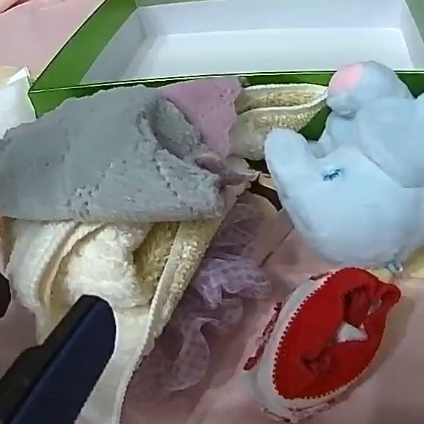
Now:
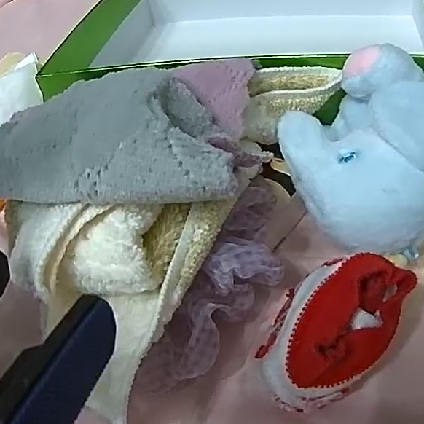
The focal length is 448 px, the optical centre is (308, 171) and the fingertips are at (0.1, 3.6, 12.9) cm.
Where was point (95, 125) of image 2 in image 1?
[86, 143]
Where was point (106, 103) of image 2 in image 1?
[97, 122]
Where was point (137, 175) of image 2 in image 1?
[127, 195]
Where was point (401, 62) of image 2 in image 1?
[385, 79]
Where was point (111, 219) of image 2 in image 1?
[102, 237]
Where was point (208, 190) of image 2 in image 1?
[195, 210]
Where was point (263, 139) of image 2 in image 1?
[250, 155]
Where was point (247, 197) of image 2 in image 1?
[234, 214]
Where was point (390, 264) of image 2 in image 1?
[374, 279]
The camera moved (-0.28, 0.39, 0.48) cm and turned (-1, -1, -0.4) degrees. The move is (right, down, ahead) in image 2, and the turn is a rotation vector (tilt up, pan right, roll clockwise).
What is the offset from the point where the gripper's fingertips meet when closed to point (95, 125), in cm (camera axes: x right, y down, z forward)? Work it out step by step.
In image 1: (86, 143)
Lens distortion: too large to triangulate
Depth by eye ≈ 13.9 cm
Right of the camera ≈ -7.2 cm
Down from the camera ≈ -1.6 cm
From the fingertips = (right, down, depth) - fingertips = (-7.2, -1.6, 13.9) - (0.1, 3.6, 12.9) = (-7.3, -5.2, 1.0) cm
Between the fingers? no
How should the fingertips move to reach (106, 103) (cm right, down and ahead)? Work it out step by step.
In image 1: (97, 122)
Lens distortion: too large to triangulate
Depth by eye ≈ 14.4 cm
Right of the camera ≈ -7.0 cm
Down from the camera ≈ -2.4 cm
From the fingertips = (right, down, depth) - fingertips = (-7.0, -2.4, 14.4) - (0.1, 3.6, 12.9) = (-7.1, -6.0, 1.5) cm
Between the fingers? no
